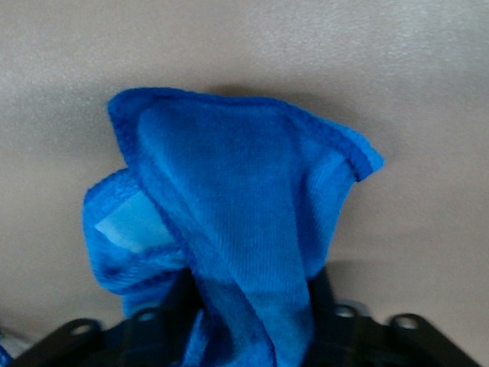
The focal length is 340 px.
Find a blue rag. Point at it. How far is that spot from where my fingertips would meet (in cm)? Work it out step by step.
Where the fingertips would meet: pixel (253, 282), depth ≈ 16.4 cm
Blue rag: pixel (231, 190), depth ≈ 11.8 cm
Ahead = object depth - fingertip depth = 11.8 - 16.4 = -4.6 cm
Right of the fingertips ≈ -0.4 cm
Down from the fingertips ≈ -4.9 cm
Total distance = √(ahead² + right² + down²) = √((-4.6)² + (-0.4)² + (-4.9)²) = 6.7 cm
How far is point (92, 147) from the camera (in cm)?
13.7
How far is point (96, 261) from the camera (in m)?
0.140
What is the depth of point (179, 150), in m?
0.117
